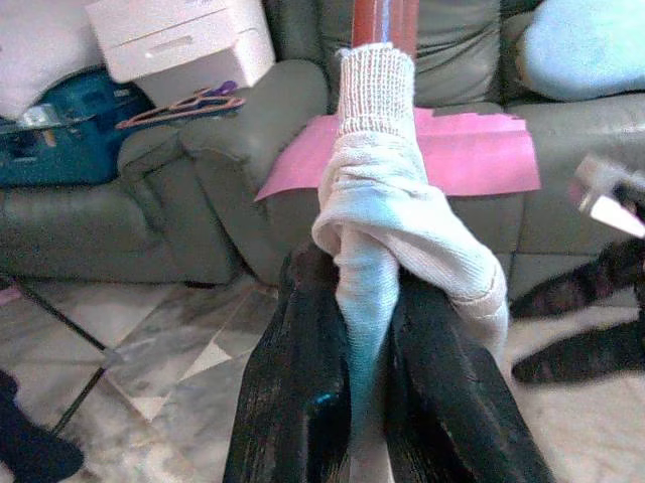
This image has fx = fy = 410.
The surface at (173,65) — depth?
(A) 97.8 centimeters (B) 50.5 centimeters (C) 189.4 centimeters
(A)
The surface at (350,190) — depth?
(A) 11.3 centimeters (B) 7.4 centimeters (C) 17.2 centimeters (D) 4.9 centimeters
(B)
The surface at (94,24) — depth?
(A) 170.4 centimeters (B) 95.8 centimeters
(B)
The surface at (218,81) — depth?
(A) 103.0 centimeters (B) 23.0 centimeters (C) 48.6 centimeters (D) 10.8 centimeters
(A)
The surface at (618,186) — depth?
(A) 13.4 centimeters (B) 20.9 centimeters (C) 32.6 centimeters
(B)
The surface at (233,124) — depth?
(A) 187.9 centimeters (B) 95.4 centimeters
(B)
